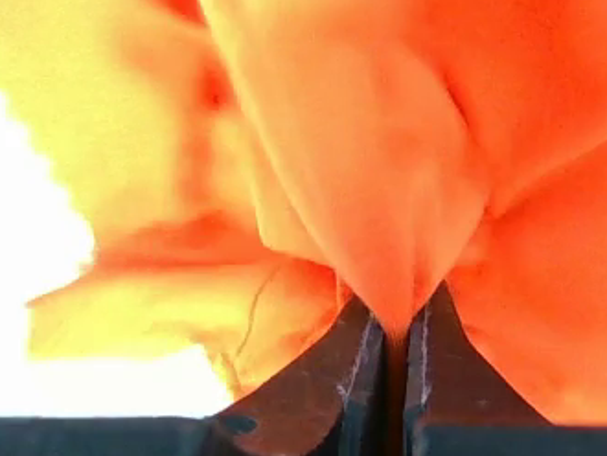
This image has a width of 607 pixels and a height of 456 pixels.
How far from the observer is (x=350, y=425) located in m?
0.076

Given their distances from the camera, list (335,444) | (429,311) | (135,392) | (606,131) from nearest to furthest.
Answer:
(335,444)
(429,311)
(606,131)
(135,392)

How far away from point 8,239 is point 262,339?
9.1cm

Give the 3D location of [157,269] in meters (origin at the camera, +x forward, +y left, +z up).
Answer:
(0.227, 0.043, -0.012)

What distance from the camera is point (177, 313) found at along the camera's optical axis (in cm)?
22.2

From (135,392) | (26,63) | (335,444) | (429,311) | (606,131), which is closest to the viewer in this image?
(335,444)

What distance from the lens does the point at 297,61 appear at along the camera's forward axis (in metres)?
0.171

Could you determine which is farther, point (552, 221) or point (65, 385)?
point (65, 385)

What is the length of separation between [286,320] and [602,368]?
0.292 ft

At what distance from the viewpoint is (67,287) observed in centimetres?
23.8

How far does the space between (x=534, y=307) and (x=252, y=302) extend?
0.080 metres

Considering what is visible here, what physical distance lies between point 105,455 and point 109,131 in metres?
0.197

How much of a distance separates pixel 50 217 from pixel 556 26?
0.536 ft

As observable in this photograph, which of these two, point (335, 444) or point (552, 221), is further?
point (552, 221)

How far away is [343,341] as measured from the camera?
10.6cm

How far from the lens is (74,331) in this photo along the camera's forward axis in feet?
0.761

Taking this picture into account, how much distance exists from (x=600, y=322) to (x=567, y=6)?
0.083 meters

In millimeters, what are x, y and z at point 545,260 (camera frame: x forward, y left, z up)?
(184, -64, -9)

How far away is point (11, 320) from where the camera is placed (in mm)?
257

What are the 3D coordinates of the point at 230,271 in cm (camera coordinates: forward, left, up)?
(22.0, 2.0, -1.3)

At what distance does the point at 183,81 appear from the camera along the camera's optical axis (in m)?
0.210

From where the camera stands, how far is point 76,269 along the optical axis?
246 mm

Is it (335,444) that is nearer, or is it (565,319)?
(335,444)
